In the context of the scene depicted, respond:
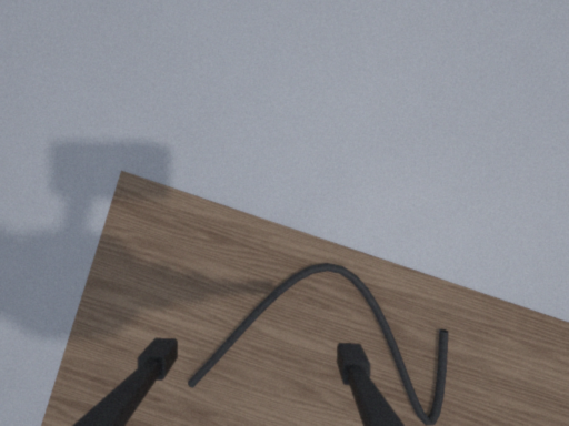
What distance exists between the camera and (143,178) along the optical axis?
8.52 inches

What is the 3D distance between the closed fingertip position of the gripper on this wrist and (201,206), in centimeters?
11.9

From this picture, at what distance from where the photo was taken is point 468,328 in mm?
221

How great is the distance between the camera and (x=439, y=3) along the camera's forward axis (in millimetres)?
212

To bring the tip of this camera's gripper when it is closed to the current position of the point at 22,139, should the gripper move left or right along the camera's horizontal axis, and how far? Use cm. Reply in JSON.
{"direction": "left", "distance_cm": 17.8}

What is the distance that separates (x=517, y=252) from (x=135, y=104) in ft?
0.978

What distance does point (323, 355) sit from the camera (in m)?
0.222

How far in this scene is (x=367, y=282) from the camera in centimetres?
21.9

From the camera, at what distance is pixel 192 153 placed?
0.217m

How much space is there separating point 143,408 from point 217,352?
73mm

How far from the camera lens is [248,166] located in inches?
8.55

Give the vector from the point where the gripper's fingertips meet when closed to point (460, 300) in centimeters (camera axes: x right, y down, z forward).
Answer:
(14.1, 0.4, 9.0)

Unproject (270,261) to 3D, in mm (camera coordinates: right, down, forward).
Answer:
(-10, 35, 219)

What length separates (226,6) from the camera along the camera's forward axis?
0.696 ft

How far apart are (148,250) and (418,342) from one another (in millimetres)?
210

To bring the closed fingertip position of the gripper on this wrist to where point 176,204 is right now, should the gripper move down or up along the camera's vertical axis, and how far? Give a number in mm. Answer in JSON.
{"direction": "up", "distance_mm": 66}

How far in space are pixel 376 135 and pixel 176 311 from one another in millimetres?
194

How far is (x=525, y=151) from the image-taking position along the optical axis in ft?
0.709

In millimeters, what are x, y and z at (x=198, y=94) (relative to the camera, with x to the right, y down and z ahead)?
(-62, -85, 215)

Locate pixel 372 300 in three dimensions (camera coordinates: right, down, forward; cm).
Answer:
(6.3, 6.2, 21.4)

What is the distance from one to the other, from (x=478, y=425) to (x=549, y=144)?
21.4cm

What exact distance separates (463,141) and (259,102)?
150mm
